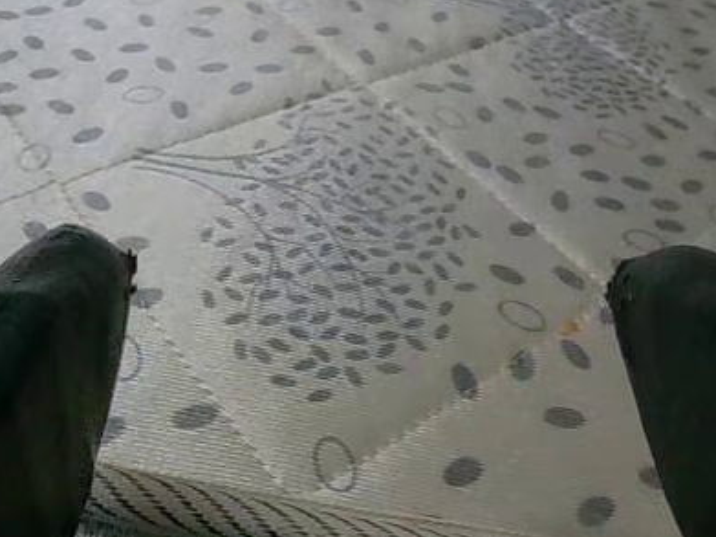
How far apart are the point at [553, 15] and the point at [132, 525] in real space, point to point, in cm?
24.7cm

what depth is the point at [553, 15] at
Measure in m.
0.295m

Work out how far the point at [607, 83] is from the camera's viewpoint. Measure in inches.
10.5in

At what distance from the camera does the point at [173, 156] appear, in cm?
20.0cm

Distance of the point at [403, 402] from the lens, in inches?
6.4in

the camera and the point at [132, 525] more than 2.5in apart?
yes

